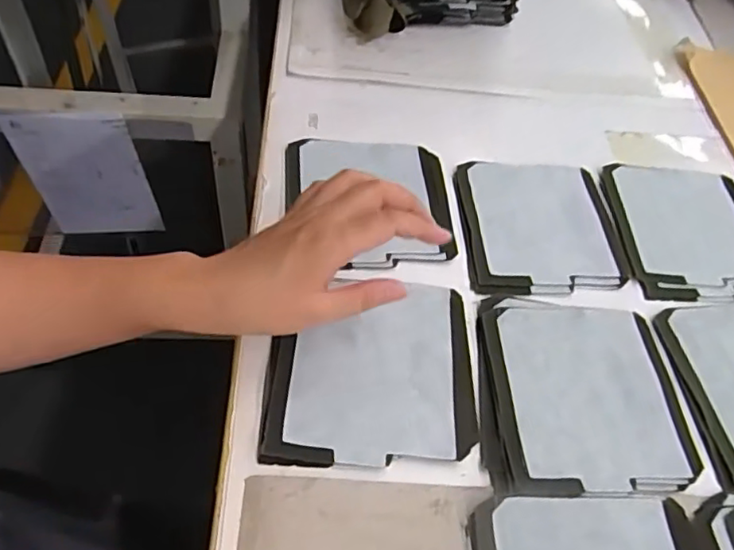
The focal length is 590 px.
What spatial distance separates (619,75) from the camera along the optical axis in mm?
646

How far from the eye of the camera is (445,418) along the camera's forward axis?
386 millimetres

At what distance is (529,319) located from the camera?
44.3cm

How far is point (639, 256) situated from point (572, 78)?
24.6 centimetres

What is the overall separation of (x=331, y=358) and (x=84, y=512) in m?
0.273

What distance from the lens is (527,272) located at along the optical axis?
47.0 centimetres

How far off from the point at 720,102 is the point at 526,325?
41.5 cm

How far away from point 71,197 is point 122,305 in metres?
0.539

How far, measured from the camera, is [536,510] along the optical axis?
354 millimetres

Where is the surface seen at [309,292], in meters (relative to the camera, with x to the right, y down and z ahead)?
(-0.034, 0.011, 0.352)

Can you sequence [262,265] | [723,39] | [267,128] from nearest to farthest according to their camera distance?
[262,265], [267,128], [723,39]

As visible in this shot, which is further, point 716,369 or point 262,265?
point 716,369

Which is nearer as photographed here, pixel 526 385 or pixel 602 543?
pixel 602 543

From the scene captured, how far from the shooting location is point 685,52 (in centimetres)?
67.4

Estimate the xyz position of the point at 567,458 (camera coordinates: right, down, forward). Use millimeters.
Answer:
(126, 116, 375)

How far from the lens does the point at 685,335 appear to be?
0.450 meters

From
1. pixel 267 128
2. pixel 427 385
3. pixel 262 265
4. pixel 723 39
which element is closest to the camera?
pixel 262 265

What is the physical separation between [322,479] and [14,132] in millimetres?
604

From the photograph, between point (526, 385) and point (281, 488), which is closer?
point (281, 488)

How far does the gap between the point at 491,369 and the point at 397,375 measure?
6.6 centimetres

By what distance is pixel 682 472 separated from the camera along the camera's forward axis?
1.247ft

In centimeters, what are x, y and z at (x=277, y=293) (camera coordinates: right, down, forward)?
(-5.2, 1.1, 34.5)

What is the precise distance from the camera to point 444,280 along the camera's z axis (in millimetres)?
458
